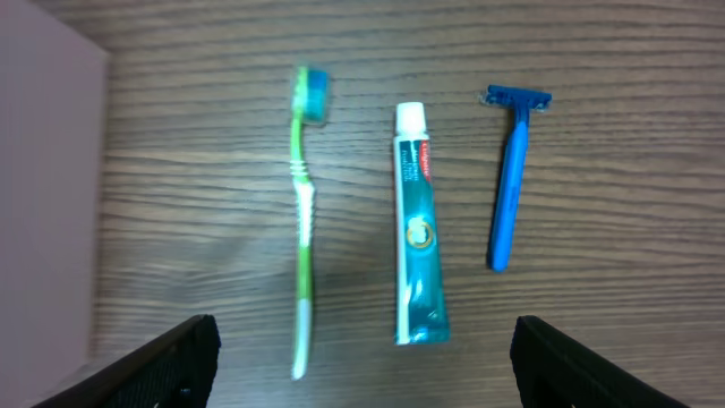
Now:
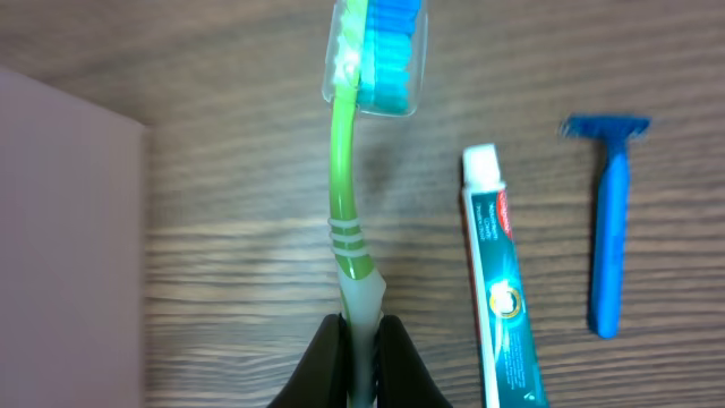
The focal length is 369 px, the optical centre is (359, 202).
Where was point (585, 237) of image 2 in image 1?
[491, 189]
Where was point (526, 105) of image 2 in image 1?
[455, 73]
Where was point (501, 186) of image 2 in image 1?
[425, 137]
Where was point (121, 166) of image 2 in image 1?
[82, 85]
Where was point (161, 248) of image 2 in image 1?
[117, 169]
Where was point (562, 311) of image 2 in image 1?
[468, 249]
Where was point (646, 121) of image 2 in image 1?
[548, 96]
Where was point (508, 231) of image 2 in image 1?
[427, 175]
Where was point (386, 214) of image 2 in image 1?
[328, 155]
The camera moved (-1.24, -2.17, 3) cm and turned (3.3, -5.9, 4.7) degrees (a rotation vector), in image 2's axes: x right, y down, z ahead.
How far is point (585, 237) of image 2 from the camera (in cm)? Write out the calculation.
Same point in image 1: (491, 189)
Lens distortion: small
With the camera's turn undone = (491, 189) rotated by (-3.3, 5.9, -4.7) degrees = (535, 197)
Disparity in x = 535 - 585 = -50 px
Pixels from centre = 535 - 359 = 176 px
Depth = (focal length * move right - pixels from centre * move ahead) / disparity = (369 * (-1.24) - 176 * 3) / (-50) = (-457.56 - 528) / (-50) = -985.56 / (-50) = 19.7 cm
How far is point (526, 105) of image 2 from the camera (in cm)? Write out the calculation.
Same point in image 1: (455, 73)
Lens distortion: small
With the camera's turn undone = (455, 73) rotated by (-3.3, 5.9, -4.7) degrees = (484, 84)
Disparity in x = 484 - 526 = -42 px
Pixels from centre = 484 - 359 = 125 px
Depth = (focal length * move right - pixels from centre * move ahead) / disparity = (369 * (-1.24) - 125 * 3) / (-42) = (-457.56 - 375) / (-42) = -832.56 / (-42) = 19.8 cm
